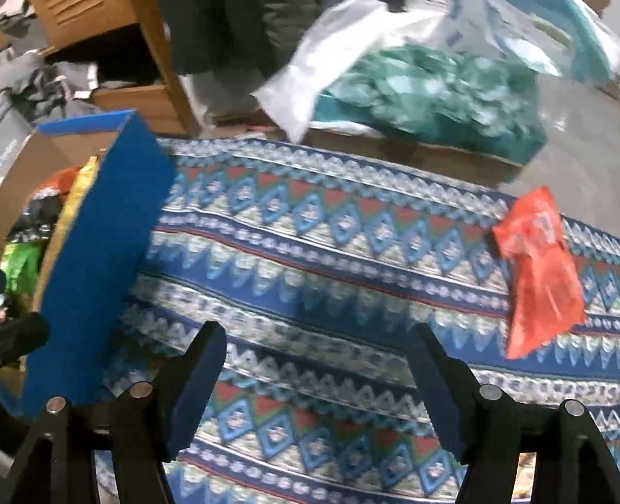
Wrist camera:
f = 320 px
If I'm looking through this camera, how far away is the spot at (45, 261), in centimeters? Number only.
20.4
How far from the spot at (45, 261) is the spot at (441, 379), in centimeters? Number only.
29.8
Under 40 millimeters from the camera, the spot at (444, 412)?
No.
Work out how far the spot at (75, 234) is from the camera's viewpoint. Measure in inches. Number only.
8.2
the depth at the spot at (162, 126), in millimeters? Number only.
820
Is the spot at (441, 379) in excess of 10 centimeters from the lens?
No.
